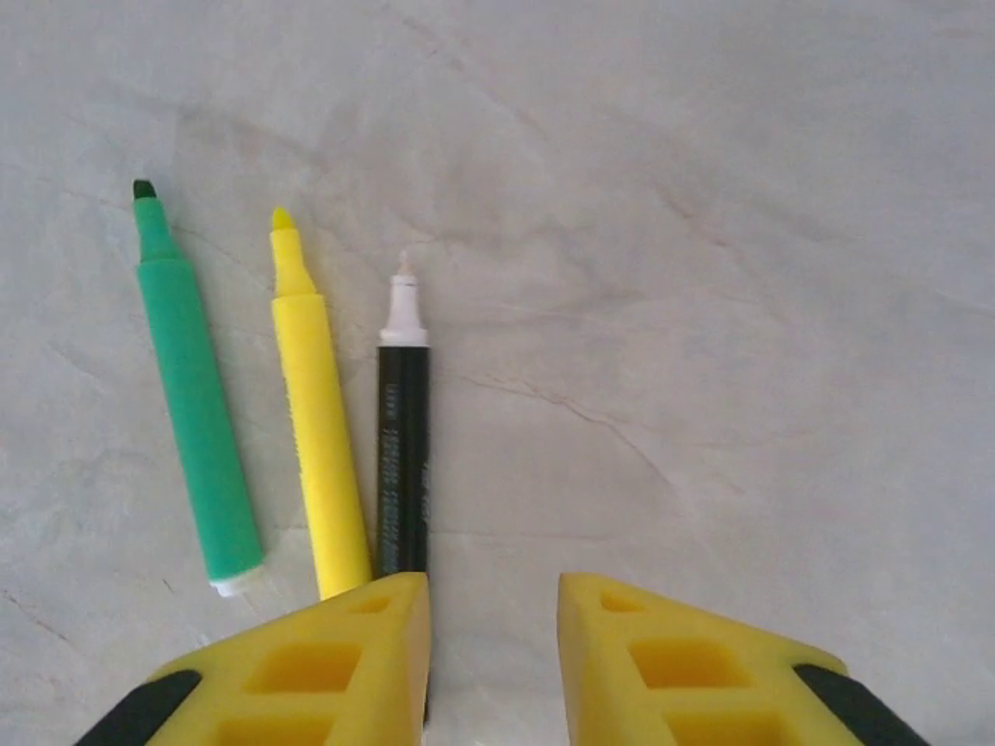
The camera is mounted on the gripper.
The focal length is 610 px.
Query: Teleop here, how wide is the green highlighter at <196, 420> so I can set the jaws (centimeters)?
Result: 1.6 centimeters.
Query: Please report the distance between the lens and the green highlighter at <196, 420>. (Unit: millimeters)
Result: 172 millimeters.
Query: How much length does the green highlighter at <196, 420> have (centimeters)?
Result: 11.9 centimeters.
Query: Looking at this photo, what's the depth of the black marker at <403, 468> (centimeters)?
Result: 16.5 centimeters.
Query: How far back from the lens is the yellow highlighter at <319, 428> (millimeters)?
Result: 167 millimeters.
